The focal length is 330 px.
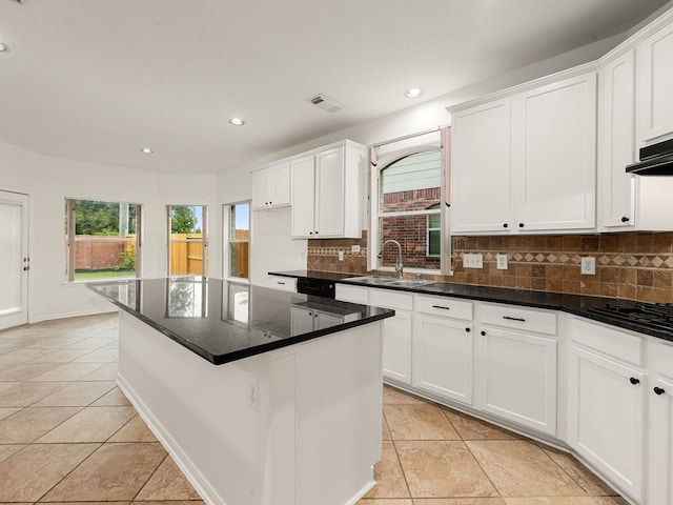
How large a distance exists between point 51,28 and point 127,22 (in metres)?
0.56

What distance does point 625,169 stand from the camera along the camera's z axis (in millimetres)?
1835

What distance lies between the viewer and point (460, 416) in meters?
2.44

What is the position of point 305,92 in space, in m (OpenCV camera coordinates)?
(-0.29, -1.52, 3.09)

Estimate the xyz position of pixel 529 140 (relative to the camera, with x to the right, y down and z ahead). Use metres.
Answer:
(1.36, -0.79, 2.30)

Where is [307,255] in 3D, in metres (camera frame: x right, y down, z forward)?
(-0.41, 0.04, 4.57)

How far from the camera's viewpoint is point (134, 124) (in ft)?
12.7

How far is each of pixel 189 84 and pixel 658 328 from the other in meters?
3.62

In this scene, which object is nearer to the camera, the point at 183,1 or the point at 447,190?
the point at 183,1

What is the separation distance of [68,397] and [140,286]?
1193 millimetres

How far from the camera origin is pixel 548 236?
246cm

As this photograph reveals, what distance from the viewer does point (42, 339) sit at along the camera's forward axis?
4277mm

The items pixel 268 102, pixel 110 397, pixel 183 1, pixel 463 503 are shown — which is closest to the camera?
pixel 463 503

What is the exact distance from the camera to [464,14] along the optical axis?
2.05m

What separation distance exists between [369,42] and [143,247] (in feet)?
18.9

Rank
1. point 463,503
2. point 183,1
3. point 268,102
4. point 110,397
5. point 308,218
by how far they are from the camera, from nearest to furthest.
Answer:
point 463,503 < point 183,1 < point 110,397 < point 268,102 < point 308,218

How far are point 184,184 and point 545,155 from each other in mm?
6102

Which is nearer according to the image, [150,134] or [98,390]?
[98,390]

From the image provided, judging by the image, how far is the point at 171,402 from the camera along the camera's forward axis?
1.95 meters

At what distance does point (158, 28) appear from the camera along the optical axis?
2.19m

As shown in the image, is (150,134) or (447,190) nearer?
(447,190)

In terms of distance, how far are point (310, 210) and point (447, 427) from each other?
267cm

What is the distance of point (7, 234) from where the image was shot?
15.5 ft
